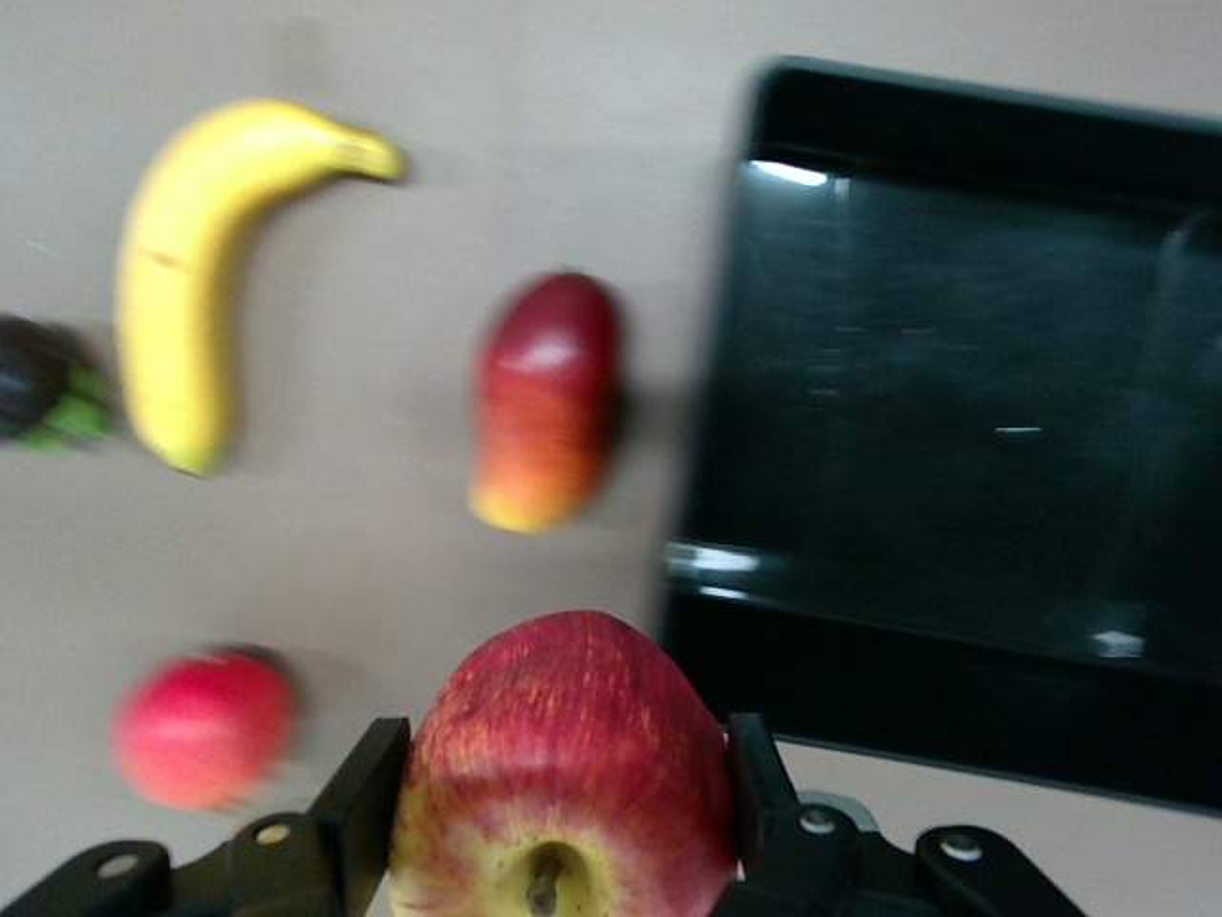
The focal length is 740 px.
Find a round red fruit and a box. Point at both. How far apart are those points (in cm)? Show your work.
Round red fruit: at (201, 726), depth ≈ 36.0 cm
Box: at (917, 679), depth ≈ 34.3 cm
Offset across the image ≈ 34.5 cm
Depth offset = 36.0 - 34.3 = 1.7 cm
Straight-line distance = √(offset across the image² + depth offset²) = √(34.5² + 1.7²) = 34.5 cm
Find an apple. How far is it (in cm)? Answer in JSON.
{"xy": [564, 784], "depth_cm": 12.7}
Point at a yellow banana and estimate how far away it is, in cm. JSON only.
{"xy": [189, 268], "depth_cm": 32.8}
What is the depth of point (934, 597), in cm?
37.6
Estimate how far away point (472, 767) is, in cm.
13.0
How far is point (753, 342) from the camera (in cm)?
34.8
